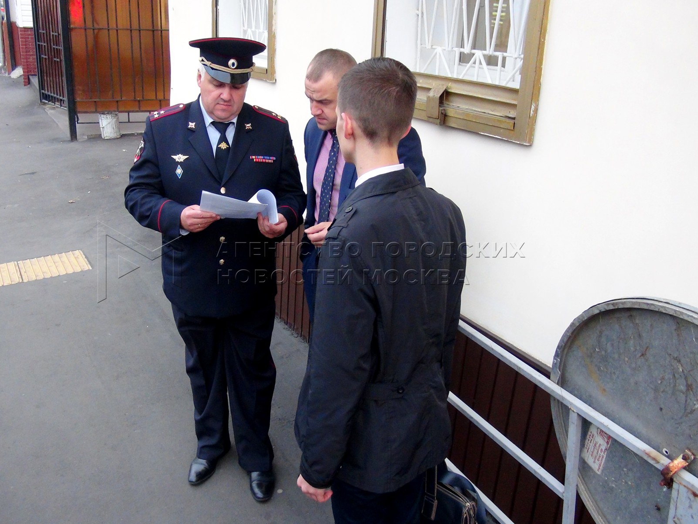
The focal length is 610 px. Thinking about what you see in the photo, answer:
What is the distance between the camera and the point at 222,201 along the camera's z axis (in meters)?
2.20

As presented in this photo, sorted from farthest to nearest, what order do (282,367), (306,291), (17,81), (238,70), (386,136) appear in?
(17,81), (282,367), (306,291), (238,70), (386,136)

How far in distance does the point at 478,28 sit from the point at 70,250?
4378 mm

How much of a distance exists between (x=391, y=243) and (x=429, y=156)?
1.45 meters

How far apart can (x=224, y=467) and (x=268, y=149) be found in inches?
62.2

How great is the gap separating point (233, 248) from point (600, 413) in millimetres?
1568

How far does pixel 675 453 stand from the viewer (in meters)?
1.53

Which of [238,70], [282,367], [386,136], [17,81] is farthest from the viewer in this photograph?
[17,81]

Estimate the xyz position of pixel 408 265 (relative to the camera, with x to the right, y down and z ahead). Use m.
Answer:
(0.15, 0.01, 1.59)

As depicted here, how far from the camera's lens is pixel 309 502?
2.86 metres

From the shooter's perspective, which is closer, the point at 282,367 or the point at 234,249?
the point at 234,249

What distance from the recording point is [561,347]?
1836 millimetres

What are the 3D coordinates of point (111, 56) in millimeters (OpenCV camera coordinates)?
(-3904, -3376, 9776)

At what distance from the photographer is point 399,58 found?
123 inches

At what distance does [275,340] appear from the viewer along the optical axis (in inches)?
170

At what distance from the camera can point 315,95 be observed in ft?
8.09

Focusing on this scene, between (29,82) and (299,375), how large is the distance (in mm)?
14679

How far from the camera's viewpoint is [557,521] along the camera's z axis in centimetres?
250

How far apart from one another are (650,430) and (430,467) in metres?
0.61

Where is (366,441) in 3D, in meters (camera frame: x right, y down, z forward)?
(0.05, 0.50, 1.70)

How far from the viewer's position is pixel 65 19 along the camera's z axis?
29.9 feet

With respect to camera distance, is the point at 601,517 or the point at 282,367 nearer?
the point at 601,517

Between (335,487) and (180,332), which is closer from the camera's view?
(335,487)
